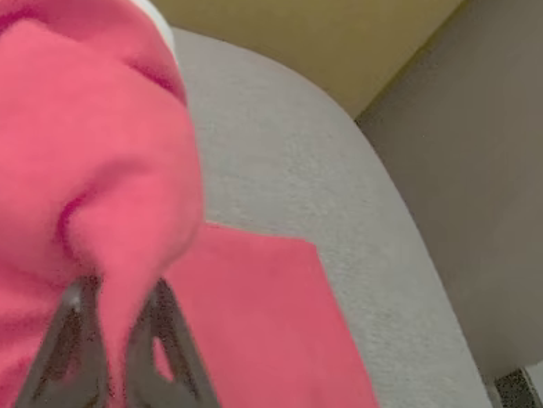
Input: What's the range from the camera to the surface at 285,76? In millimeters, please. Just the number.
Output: 419
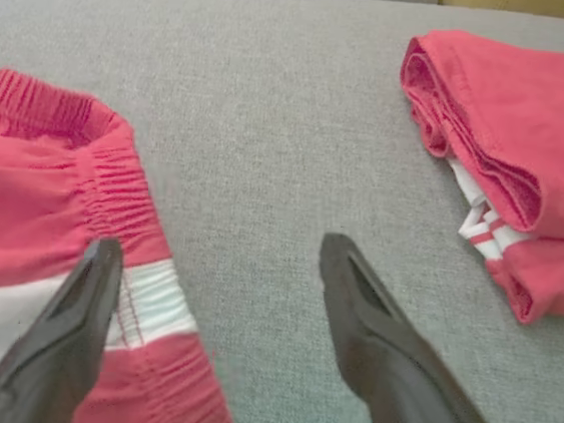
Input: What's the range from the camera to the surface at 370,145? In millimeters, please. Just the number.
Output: 250
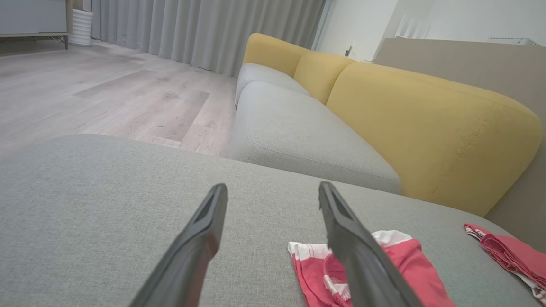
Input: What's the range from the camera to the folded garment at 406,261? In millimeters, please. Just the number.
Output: 246
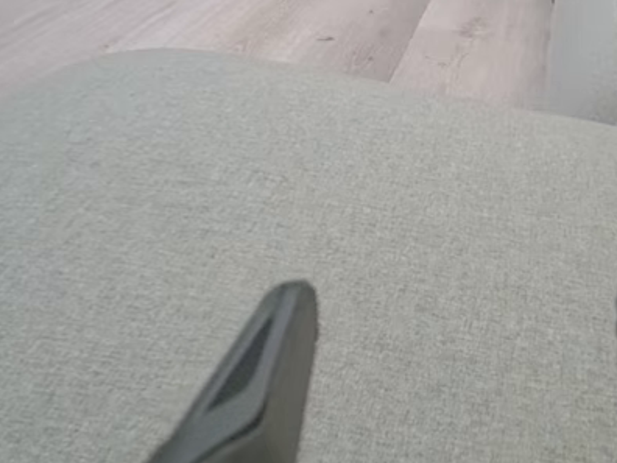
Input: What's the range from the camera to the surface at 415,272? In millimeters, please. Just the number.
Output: 291
